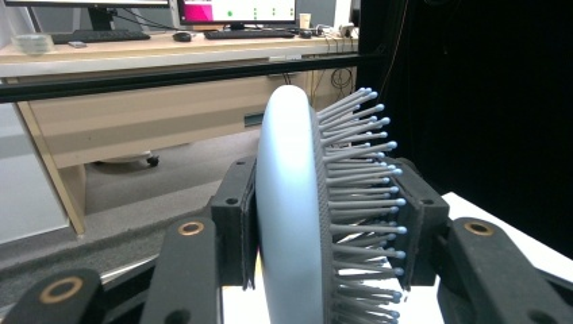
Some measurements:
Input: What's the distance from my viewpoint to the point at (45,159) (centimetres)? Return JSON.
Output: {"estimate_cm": 108.2}
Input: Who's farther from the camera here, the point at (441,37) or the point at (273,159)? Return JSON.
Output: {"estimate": "point at (441,37)"}
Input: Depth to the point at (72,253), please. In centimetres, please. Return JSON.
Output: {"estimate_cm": 119.4}
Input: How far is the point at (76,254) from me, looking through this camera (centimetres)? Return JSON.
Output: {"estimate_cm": 118.5}
